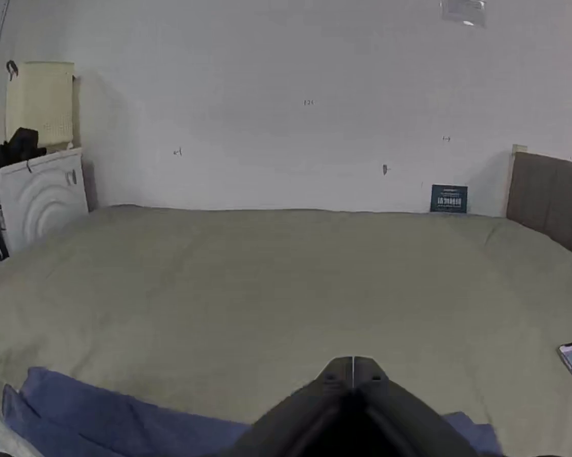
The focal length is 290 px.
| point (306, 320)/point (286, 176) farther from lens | Point (286, 176) |
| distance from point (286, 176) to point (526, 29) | 137.8 centimetres |
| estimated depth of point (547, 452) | 17.2 centimetres |
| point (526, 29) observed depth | 81.0 centimetres |
